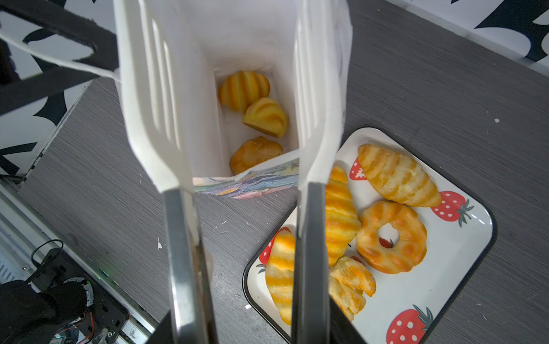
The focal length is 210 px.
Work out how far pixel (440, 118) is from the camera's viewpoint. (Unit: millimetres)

Roughly 395 mm.

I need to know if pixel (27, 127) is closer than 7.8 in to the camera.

No.

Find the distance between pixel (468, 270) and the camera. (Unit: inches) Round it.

The depth is 14 in.

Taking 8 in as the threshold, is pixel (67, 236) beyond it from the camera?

Yes.

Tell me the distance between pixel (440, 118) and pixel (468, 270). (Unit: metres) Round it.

They're about 0.23 m apart.

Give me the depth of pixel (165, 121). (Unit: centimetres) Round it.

Estimated at 7 cm.

